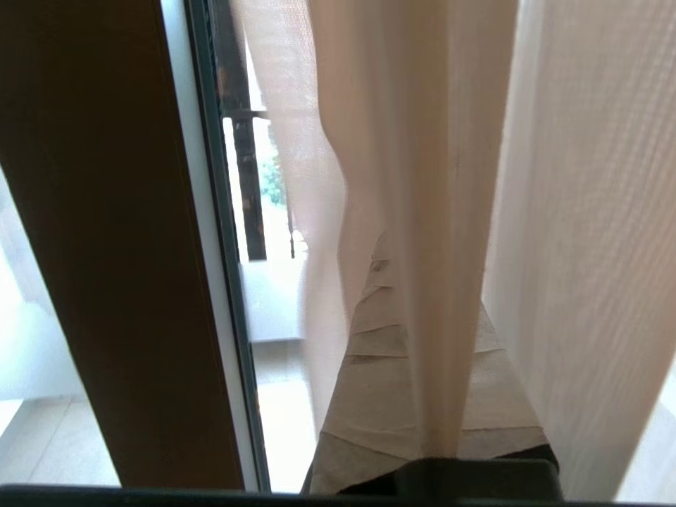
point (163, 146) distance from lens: 9.9in
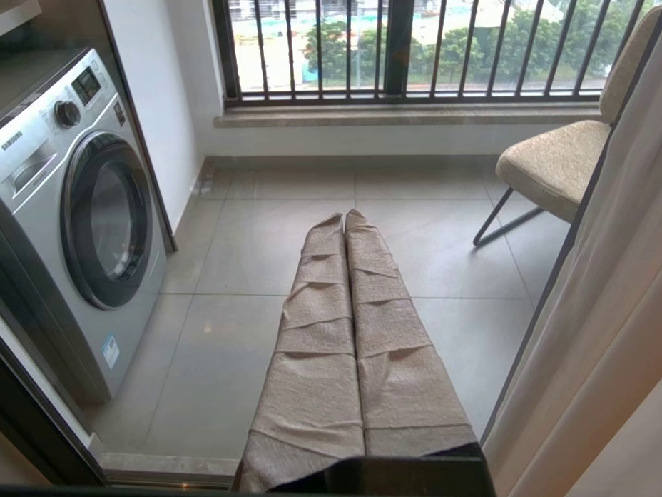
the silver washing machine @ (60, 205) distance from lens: 39.5in
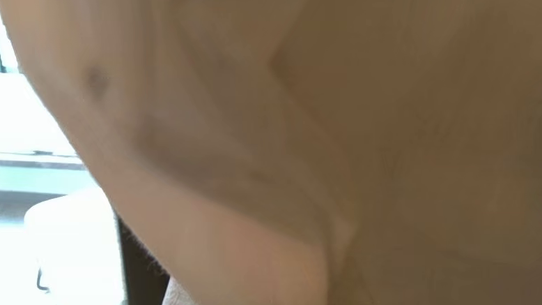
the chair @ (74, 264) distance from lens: 52.6in
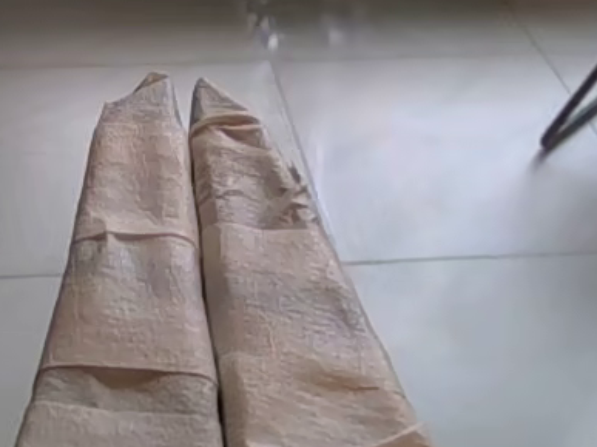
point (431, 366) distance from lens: 64.4in
